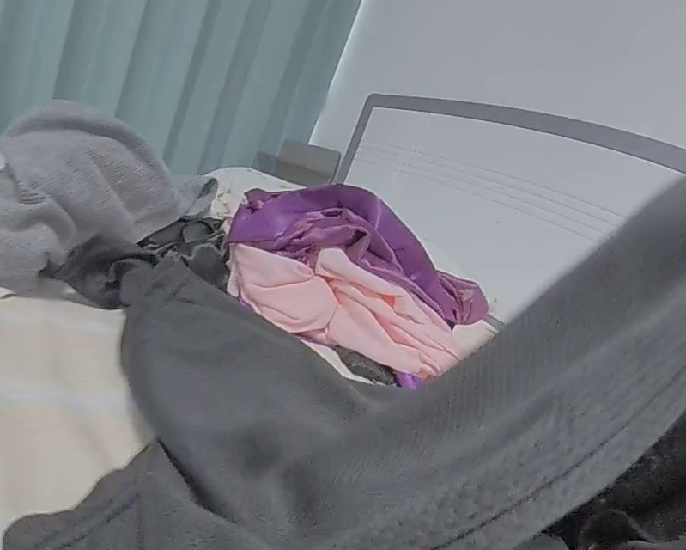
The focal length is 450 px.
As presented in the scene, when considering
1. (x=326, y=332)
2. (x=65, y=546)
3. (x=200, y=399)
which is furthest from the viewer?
(x=326, y=332)

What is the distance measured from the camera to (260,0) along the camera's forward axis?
147.0 cm

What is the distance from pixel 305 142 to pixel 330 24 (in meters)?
0.445

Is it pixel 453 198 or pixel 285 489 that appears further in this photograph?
pixel 453 198

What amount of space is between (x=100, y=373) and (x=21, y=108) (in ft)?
4.547

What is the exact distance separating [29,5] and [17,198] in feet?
4.315

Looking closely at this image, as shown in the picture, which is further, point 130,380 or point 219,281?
point 219,281

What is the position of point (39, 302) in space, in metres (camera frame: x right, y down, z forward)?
(-0.181, 0.009, 0.229)

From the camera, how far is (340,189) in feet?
1.434

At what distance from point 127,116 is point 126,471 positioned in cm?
147.8

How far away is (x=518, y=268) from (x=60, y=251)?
0.874m

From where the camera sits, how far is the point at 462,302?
1.530 feet

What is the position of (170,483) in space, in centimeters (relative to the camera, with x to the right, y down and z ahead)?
(-5.3, 6.7, 12.6)

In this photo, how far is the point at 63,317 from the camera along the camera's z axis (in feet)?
0.740

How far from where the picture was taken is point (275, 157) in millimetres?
1660

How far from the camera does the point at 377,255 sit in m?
0.430

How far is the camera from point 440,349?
387mm

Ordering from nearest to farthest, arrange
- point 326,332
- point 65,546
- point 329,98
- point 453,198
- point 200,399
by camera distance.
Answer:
point 65,546 → point 200,399 → point 326,332 → point 453,198 → point 329,98

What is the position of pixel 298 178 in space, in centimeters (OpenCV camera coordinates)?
(-14.1, -33.0, 156.7)

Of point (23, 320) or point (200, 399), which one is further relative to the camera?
point (23, 320)

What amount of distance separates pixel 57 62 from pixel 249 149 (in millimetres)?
737

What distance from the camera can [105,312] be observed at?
0.259 m

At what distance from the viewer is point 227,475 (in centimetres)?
13.0
